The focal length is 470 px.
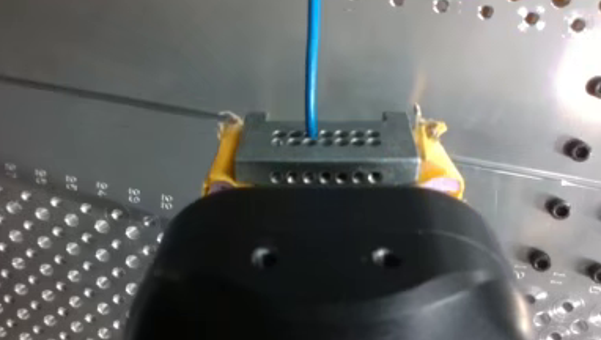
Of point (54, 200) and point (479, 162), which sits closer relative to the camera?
point (479, 162)

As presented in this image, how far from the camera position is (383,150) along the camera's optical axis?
113 mm

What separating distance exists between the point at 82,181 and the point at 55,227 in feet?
0.129

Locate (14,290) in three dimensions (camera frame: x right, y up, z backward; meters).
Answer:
(-0.192, -0.081, -0.320)

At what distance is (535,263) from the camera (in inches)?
9.47

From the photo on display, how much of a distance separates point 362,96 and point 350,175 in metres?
0.131

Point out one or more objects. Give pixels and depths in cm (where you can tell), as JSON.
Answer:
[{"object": "blue cable", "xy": [312, 60]}, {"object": "connector", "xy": [324, 147], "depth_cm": 11.5}]

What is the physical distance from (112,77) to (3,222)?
5.06 inches

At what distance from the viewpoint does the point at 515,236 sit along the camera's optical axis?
243 mm

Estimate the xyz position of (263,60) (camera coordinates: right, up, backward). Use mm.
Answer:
(-19, 55, -241)

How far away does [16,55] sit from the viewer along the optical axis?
26.6cm

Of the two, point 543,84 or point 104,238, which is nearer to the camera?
point 543,84

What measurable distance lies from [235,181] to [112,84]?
17.6 cm

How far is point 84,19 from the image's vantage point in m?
0.252

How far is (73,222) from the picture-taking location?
294mm

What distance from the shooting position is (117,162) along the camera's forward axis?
10.82 inches

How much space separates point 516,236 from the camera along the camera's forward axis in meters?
0.243

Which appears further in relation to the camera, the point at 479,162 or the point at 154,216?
the point at 154,216
